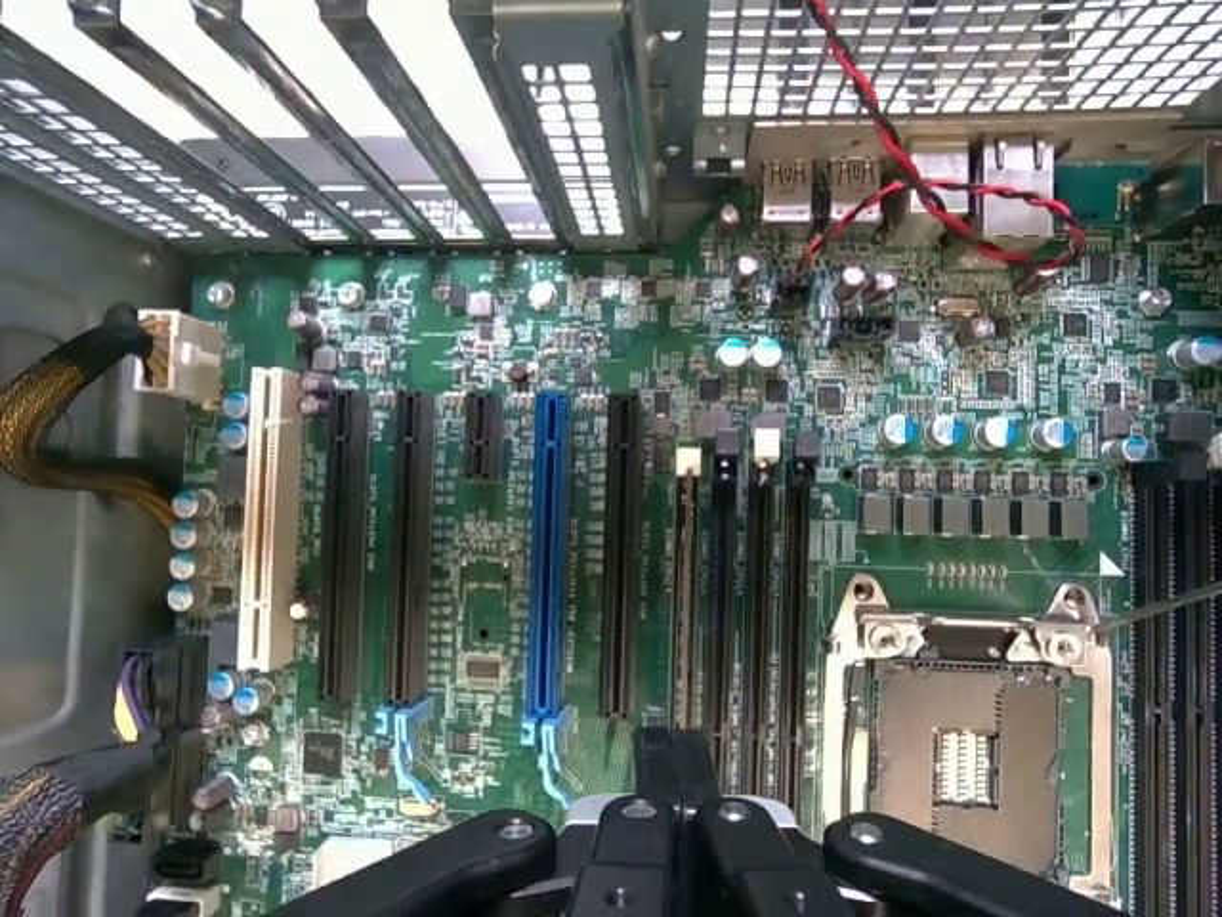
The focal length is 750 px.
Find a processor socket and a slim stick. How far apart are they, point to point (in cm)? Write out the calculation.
Processor socket: pixel (967, 736), depth ≈ 20.6 cm
Slim stick: pixel (686, 574), depth ≈ 19.3 cm
Difference in the image plane ≈ 9.2 cm
Depth difference = 20.6 - 19.3 = 1.3 cm
Distance = √(difference in the image plane² + depth difference²) = √(9.2² + 1.3²) = 9.3 cm
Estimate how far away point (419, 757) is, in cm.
22.0
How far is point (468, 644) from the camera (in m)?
0.221
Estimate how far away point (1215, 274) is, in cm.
20.6
